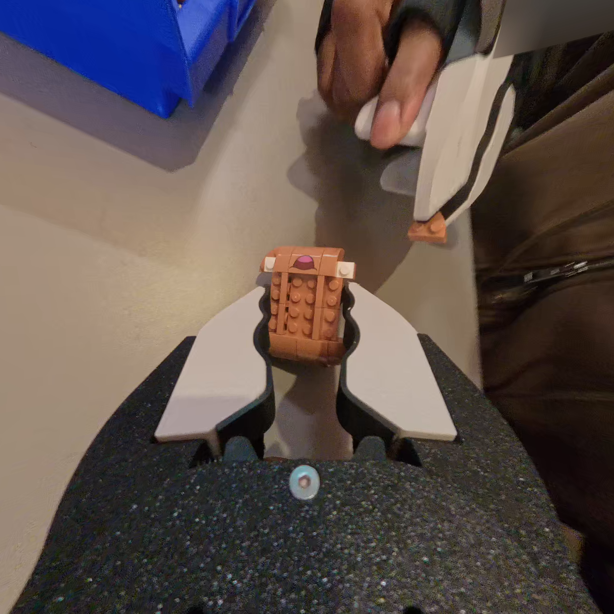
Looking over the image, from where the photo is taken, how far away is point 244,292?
0.161 m

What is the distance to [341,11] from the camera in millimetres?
116

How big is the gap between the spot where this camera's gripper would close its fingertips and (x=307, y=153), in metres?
0.124

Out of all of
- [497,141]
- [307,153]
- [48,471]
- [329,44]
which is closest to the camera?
[48,471]

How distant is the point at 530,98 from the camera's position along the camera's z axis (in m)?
0.276

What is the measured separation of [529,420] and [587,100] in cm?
29.1

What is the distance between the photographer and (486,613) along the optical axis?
0.119ft

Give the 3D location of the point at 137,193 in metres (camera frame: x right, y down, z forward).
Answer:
(-0.098, -0.065, 0.148)

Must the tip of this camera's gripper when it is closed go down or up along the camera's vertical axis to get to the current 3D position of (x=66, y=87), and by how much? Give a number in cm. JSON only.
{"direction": "up", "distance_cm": 11.4}

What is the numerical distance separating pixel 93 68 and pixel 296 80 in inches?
5.51

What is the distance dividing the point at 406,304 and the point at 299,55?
0.229 meters

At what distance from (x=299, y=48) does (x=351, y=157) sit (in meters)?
0.103

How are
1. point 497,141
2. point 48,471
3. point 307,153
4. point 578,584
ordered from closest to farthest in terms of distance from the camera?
1. point 578,584
2. point 48,471
3. point 497,141
4. point 307,153

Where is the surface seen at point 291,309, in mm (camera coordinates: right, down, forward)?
(-8, 1, 130)

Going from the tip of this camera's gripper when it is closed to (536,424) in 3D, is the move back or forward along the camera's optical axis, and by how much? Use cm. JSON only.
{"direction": "forward", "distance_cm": 7.6}

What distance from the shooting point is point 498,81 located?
106 millimetres

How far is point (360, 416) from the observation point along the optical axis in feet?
0.226

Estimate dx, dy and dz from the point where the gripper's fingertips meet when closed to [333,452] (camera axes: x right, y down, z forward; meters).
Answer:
(0.018, 0.102, 0.019)

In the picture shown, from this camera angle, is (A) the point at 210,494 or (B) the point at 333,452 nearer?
(A) the point at 210,494

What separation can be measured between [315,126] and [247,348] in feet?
0.668

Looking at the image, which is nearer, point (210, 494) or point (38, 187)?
point (210, 494)

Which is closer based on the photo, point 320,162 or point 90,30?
point 90,30

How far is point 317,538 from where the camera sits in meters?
0.043

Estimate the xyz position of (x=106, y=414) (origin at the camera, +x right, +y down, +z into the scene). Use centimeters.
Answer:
(-9.6, 5.1, 12.3)

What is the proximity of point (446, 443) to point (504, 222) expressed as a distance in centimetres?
26.3

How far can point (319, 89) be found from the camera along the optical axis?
16.9 centimetres

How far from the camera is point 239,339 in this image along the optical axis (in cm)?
9.1
